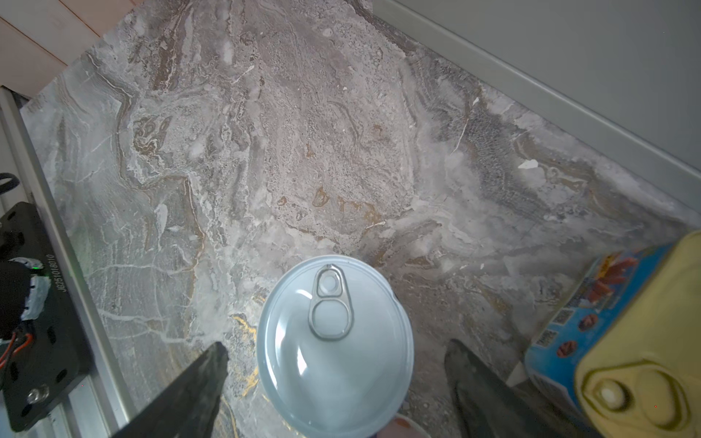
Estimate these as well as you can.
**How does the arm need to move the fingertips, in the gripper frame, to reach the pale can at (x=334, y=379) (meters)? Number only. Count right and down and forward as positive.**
+0.002, +0.025, +0.006

